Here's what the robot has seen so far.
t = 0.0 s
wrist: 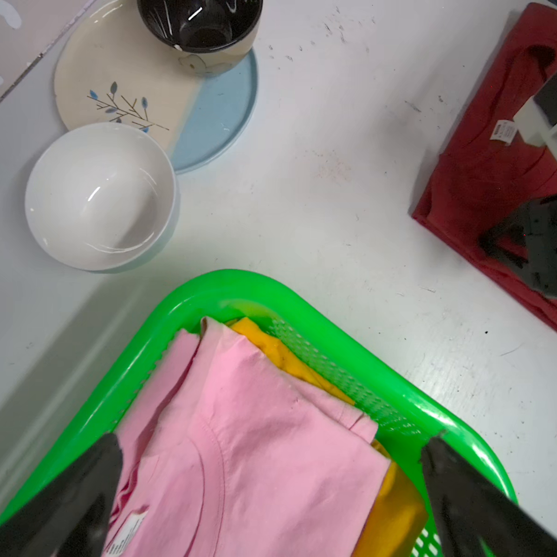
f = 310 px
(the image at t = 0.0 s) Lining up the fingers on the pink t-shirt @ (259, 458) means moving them 12 mm left and 132 mm down.
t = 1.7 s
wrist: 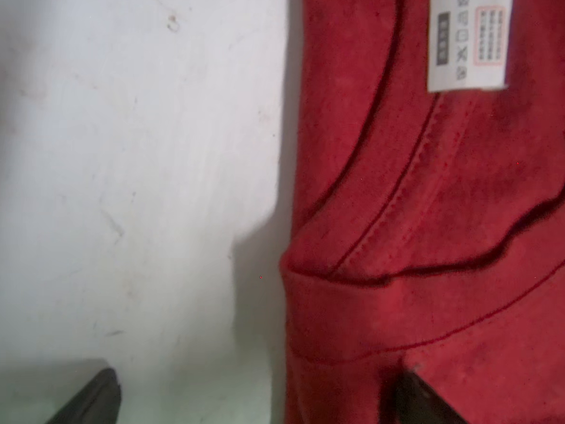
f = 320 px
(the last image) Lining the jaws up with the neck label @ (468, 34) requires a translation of 55 mm right and 87 mm up.
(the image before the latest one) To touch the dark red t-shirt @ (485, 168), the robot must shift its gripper 219 mm right, 32 mm up and 274 mm forward.
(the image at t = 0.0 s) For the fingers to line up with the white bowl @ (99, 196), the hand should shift 161 mm left.
